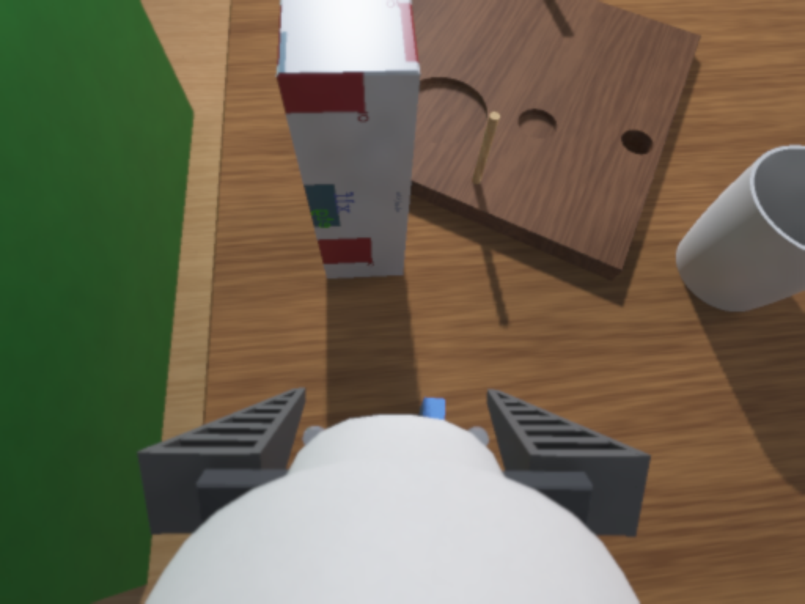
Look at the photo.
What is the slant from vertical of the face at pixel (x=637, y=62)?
around 90°
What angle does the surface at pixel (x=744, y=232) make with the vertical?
around 1°
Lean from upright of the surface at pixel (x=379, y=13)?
around 90°
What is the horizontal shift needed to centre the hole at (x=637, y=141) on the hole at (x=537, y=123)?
around 2 inches
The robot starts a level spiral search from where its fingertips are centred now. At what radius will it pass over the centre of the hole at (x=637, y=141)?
around 8 inches
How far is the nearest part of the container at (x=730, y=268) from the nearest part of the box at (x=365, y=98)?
around 5 inches
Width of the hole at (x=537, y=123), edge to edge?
around 1 inch
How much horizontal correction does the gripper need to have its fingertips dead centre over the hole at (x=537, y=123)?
around 7 inches
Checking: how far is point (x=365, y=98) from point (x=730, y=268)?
around 7 inches
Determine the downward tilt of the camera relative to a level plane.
around 66°
